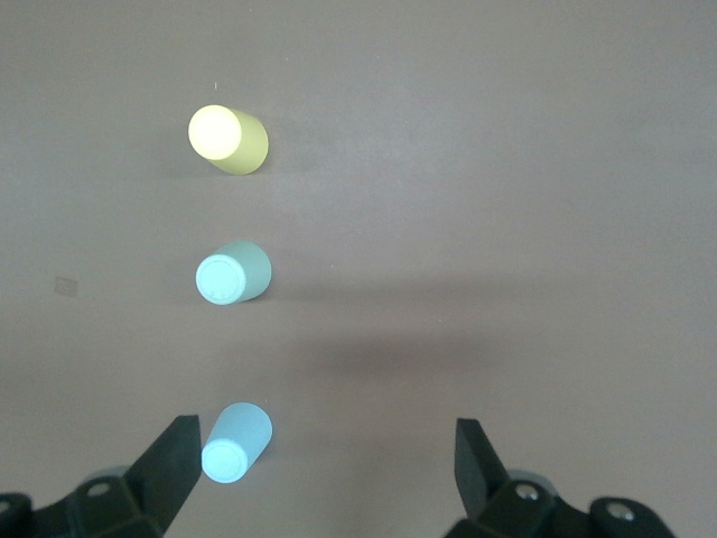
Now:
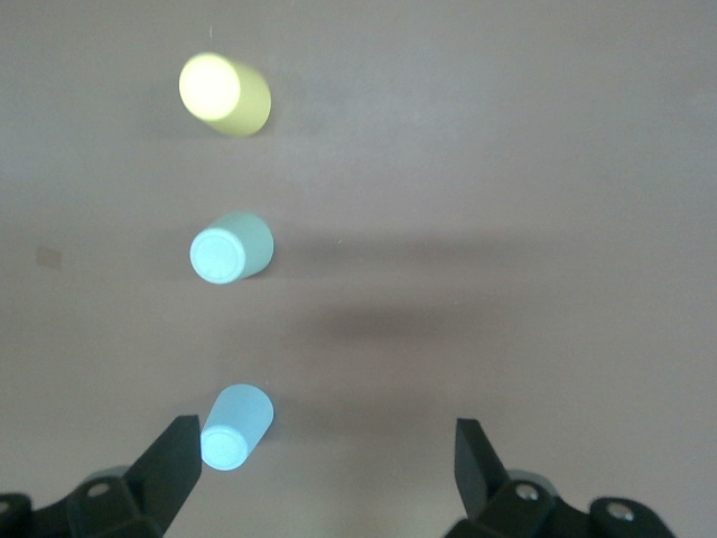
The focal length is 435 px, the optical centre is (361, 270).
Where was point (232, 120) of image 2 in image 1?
[234, 159]
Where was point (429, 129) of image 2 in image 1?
[409, 164]
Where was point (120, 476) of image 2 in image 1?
on the gripper
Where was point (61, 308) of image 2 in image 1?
[75, 333]
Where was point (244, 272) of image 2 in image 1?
[245, 294]
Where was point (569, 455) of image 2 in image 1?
[554, 465]
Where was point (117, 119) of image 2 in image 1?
[132, 161]
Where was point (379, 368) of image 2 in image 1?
[370, 383]
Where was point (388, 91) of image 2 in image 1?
[371, 132]
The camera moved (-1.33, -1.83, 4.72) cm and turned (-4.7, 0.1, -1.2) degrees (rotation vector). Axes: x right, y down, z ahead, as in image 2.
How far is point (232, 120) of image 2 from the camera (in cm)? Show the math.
Match in image 1: (234, 159)
Lens distortion: small
Without the rotation = (234, 159) rotated by (4.7, -0.1, 1.2) degrees = (233, 117)
Parallax in y = 117 - 120 = -3 px, too small to triangulate
Depth by eye ~ 41.7 cm
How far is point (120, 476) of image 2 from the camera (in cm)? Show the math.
Match in image 1: it moves with the camera, so can't triangulate
Depth by eye ~ 11.4 cm
